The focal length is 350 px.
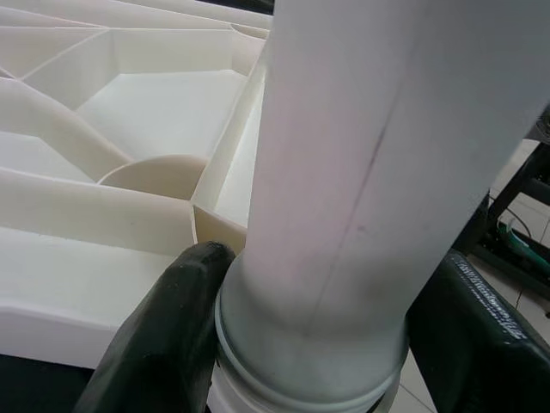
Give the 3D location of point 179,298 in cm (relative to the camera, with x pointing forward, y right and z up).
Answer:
(6.5, -1.9, -1.7)

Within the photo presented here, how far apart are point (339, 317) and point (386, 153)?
0.03 m

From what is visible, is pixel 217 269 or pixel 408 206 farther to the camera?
pixel 217 269

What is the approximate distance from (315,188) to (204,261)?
37mm

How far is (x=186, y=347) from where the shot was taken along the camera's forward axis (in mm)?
59

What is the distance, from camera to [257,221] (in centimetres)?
6.1

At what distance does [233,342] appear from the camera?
0.07m

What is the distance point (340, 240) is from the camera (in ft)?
0.17

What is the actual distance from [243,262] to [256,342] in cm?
1.5

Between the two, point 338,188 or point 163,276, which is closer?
point 338,188

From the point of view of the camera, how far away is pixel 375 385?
2.72 inches

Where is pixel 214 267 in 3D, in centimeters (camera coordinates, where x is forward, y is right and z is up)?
(7.6, -1.4, -1.3)

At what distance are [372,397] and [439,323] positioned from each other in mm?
20

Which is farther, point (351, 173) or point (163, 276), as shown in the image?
point (163, 276)

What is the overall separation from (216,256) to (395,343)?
43 millimetres

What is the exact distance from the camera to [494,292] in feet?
0.22

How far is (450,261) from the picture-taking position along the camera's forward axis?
2.84 inches

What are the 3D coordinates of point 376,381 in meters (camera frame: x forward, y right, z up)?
(0.069, 0.020, -0.035)

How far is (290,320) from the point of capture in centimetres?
6.2

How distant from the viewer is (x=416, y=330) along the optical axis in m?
0.07
